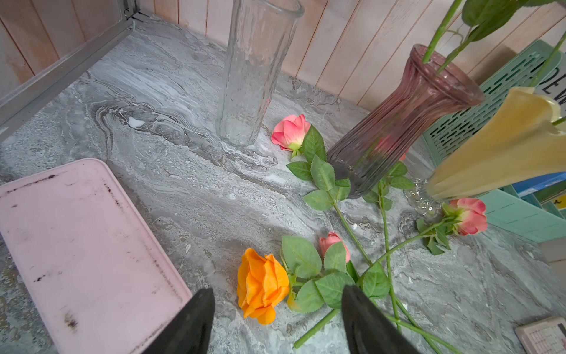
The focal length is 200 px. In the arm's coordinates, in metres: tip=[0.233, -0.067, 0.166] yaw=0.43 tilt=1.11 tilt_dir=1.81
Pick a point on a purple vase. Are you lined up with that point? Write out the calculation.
Purple vase: at (398, 122)
Going straight down, the gripper lands at: (228, 312)
Offset right in the picture ≈ 0.169 m
Offset up in the picture ≈ 0.190 m
Picture right, in the arm's axes = (cos(yaw), sin(yaw)) = (cos(0.43), sin(0.43)) = (0.909, 0.417)
Picture up, in the arm's axes = (-sin(yaw), cos(yaw)) = (-0.417, 0.909)
Move = offset right × picture right + offset up × picture up = 0.169 × (0.909, 0.417) + 0.190 × (-0.417, 0.909) = (0.074, 0.243) m
Goal = tip + move = (0.233, -0.067) + (0.074, 0.243) = (0.307, 0.176) m
Length of the move = √(0.074² + 0.243²) = 0.254 m
Lined up (within 0.02 m)? 0.254 ≥ 0.02, so no
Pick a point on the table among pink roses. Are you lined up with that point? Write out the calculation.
Table among pink roses: at (195, 201)
Going straight down, the gripper lands at: (228, 312)
Offset right in the picture ≈ -0.061 m
Offset up in the picture ≈ 0.119 m
Picture right, in the arm's axes = (cos(yaw), sin(yaw)) = (cos(0.43), sin(0.43)) = (0.909, 0.417)
Picture up, in the arm's axes = (-sin(yaw), cos(yaw)) = (-0.417, 0.909)
Move = offset right × picture right + offset up × picture up = -0.061 × (0.909, 0.417) + 0.119 × (-0.417, 0.909) = (-0.105, 0.083) m
Goal = tip + move = (0.233, -0.067) + (-0.105, 0.083) = (0.128, 0.016) m
Length of the move = √((-0.105)² + 0.083²) = 0.134 m
Lined up (within 0.02 m)? 0.134 ≥ 0.02, so no
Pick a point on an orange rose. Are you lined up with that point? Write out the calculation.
Orange rose: at (263, 285)
Going straight down, the gripper lands at: (228, 312)
Offset right in the picture ≈ 0.023 m
Offset up in the picture ≈ 0.019 m
Picture right, in the arm's axes = (cos(yaw), sin(yaw)) = (cos(0.43), sin(0.43)) = (0.909, 0.417)
Picture up, in the arm's axes = (-sin(yaw), cos(yaw)) = (-0.417, 0.909)
Move = offset right × picture right + offset up × picture up = 0.023 × (0.909, 0.417) + 0.019 × (-0.417, 0.909) = (0.013, 0.027) m
Goal = tip + move = (0.233, -0.067) + (0.013, 0.027) = (0.246, -0.040) m
Length of the move = √(0.013² + 0.027²) = 0.030 m
Lined up (within 0.02 m)? 0.030 ≥ 0.02, so no
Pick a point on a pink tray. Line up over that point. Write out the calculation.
Pink tray: at (76, 244)
Going straight down, the gripper lands at: (228, 312)
Offset right in the picture ≈ -0.148 m
Offset up in the picture ≈ 0.046 m
Picture right, in the arm's axes = (cos(yaw), sin(yaw)) = (cos(0.43), sin(0.43)) = (0.909, 0.417)
Picture up, in the arm's axes = (-sin(yaw), cos(yaw)) = (-0.417, 0.909)
Move = offset right × picture right + offset up × picture up = -0.148 × (0.909, 0.417) + 0.046 × (-0.417, 0.909) = (-0.154, -0.020) m
Goal = tip + move = (0.233, -0.067) + (-0.154, -0.020) = (0.079, -0.087) m
Length of the move = √((-0.154)² + (-0.020)²) = 0.155 m
Lined up already (within 0.02 m)? 0.155 ≥ 0.02, so no
